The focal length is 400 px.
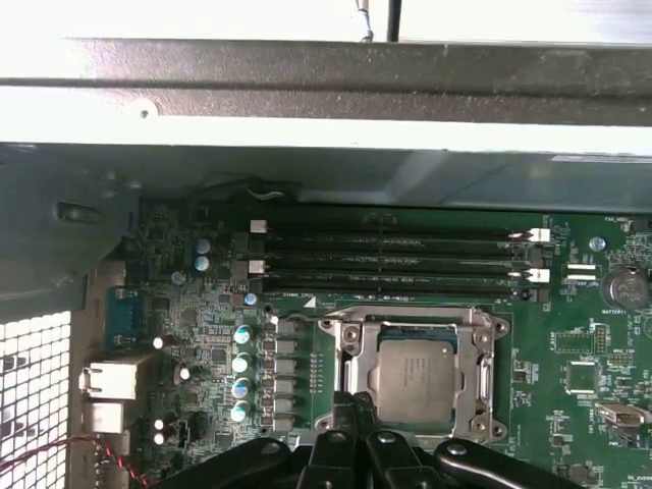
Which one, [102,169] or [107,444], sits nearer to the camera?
[102,169]

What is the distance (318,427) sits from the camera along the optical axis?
0.215m

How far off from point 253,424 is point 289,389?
3.0 centimetres

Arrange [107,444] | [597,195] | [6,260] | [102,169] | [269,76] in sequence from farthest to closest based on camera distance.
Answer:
[107,444] → [597,195] → [102,169] → [6,260] → [269,76]

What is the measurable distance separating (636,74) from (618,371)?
0.205 metres

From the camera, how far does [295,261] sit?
8.57 inches

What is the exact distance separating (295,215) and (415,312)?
0.271 feet

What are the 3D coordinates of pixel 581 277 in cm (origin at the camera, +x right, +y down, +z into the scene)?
(13.9, 1.5, 21.8)

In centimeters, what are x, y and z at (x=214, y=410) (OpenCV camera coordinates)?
(-6.1, 8.7, 21.7)

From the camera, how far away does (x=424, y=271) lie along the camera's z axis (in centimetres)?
21.7

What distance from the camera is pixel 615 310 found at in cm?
21.7

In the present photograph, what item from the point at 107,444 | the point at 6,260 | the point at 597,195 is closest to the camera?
the point at 6,260

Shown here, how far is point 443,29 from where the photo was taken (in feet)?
0.784

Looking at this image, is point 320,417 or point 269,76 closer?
point 269,76

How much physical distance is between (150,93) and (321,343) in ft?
0.553

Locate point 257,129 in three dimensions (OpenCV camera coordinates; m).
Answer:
(-0.012, -0.021, 0.071)

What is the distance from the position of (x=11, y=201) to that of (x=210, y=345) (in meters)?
0.128

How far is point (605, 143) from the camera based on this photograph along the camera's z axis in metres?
0.070

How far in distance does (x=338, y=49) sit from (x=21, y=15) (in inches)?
10.78

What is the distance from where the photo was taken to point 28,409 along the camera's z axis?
0.160 meters

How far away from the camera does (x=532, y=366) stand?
21.6cm

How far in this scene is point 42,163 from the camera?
0.120m
